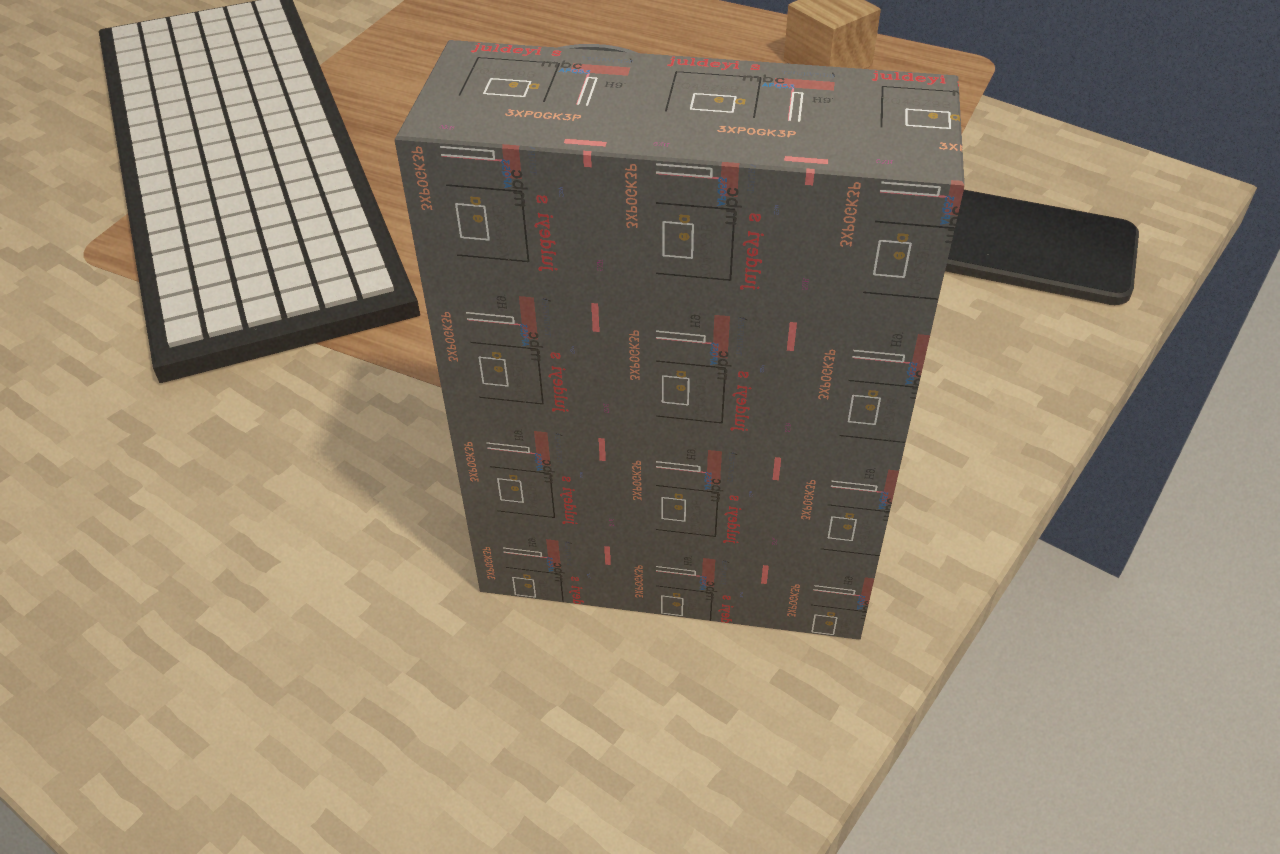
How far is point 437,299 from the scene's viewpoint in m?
0.363

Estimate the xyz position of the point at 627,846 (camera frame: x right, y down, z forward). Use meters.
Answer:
(-0.004, 0.146, 0.404)

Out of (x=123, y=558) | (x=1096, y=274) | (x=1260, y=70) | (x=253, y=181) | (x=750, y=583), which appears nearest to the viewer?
(x=750, y=583)

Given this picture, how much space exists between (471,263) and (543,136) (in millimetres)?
49

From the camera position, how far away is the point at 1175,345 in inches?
45.64

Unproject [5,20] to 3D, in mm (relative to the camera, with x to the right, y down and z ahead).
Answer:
(-450, -288, 823)

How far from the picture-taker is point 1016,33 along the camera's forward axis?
1.066 meters

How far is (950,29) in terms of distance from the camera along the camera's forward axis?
1.104 metres

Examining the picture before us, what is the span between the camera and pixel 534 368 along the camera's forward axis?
14.90 inches

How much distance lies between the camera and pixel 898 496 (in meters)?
0.512

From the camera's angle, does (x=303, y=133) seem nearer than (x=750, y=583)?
No

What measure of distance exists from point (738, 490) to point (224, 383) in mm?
289

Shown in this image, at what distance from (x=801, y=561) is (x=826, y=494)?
4.0 centimetres

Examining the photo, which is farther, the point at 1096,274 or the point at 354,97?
the point at 354,97

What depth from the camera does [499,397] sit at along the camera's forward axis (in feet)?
1.283

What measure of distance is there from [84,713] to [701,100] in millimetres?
325

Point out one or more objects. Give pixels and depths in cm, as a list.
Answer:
- keyboard (243,191): 64.7 cm
- cube (831,33): 72.2 cm

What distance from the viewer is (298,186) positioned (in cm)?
64.9
